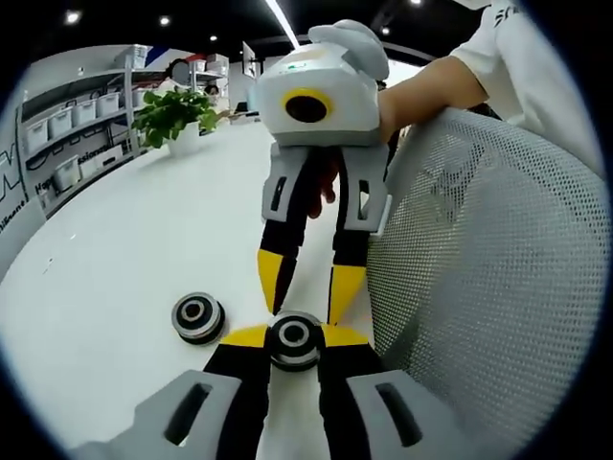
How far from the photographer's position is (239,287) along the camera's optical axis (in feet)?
0.58

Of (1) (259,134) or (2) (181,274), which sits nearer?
(2) (181,274)

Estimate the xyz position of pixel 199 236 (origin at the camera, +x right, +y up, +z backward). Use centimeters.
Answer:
(-13.3, -0.3, -23.7)

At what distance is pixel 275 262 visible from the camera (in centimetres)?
14.1

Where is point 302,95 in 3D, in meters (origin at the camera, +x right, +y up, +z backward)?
(0.000, 0.072, -0.088)

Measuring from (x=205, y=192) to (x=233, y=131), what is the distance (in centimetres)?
104.6

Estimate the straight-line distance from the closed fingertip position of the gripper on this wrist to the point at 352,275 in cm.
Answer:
4.3

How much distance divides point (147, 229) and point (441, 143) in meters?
0.42

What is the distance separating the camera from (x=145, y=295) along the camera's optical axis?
0.507ft

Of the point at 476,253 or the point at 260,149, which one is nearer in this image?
the point at 476,253

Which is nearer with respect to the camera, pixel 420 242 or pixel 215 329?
pixel 215 329

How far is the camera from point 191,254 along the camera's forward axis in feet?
0.69

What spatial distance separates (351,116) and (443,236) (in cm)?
12.7

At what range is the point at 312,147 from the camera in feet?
0.46

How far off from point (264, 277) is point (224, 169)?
1.331 feet

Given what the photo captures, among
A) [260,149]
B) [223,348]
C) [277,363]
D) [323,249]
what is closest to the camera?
[223,348]

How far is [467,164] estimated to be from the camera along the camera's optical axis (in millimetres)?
136

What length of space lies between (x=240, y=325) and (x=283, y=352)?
0.05m

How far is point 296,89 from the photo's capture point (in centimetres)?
8.6

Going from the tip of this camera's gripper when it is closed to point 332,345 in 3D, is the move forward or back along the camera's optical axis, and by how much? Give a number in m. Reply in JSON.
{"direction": "back", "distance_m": 0.030}

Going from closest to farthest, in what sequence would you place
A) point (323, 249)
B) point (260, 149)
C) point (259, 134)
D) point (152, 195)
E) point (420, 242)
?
point (420, 242) → point (323, 249) → point (152, 195) → point (260, 149) → point (259, 134)

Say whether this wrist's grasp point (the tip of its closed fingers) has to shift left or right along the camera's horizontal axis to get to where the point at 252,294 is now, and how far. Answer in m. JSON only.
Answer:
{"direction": "left", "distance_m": 0.048}

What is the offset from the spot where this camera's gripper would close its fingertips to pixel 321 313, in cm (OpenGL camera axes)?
(1.2, -0.7, -4.0)

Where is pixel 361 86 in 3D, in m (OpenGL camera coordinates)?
(0.031, 0.077, -0.083)

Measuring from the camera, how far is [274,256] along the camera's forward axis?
0.14 m

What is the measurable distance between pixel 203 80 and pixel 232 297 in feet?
15.50

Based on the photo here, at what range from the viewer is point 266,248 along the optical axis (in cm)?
14.5
